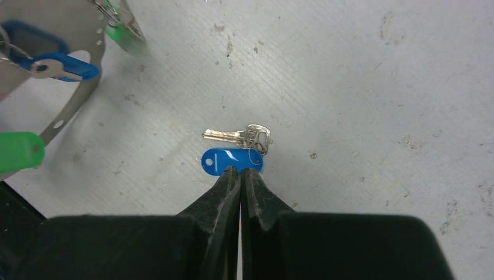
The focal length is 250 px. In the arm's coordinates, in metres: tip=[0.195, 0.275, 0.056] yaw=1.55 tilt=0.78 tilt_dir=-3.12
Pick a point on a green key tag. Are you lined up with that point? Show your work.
Green key tag: at (21, 144)
Spot straight below the gripper: (243, 157)
Offset right in the picture ≈ -0.124 m
Offset up in the picture ≈ 0.015 m
Picture right, in the arm's axes = (cos(yaw), sin(yaw)) = (cos(1.55), sin(1.55)) = (0.021, 1.000)
Picture up, in the arm's axes = (-sin(yaw), cos(yaw)) = (-1.000, 0.021)
Move = offset right × picture right + offset up × picture up = -0.124 × (0.021, 1.000) + 0.015 × (-1.000, 0.021) = (-0.018, -0.124) m
Target = tip + move = (0.195, 0.275) + (-0.018, -0.124) = (0.177, 0.151) m
Length of the move = √((-0.018)² + (-0.124)²) = 0.125 m
Lined up (within 0.02 m)? 0.125 ≥ 0.02, so no
